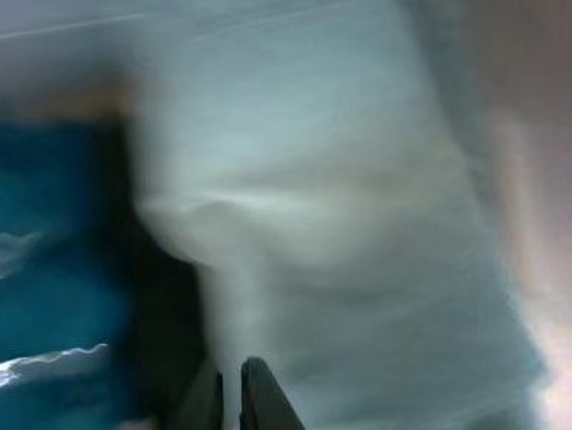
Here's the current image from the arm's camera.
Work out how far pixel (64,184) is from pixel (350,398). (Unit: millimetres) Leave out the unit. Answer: 179
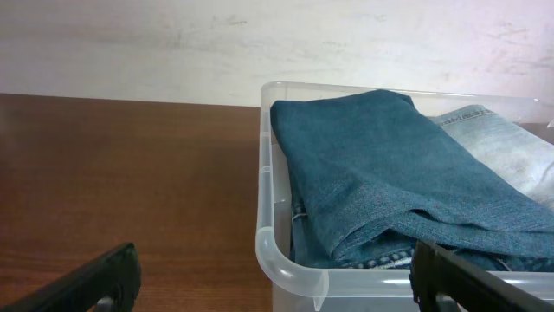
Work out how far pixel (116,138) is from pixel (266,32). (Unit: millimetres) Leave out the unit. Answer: 335
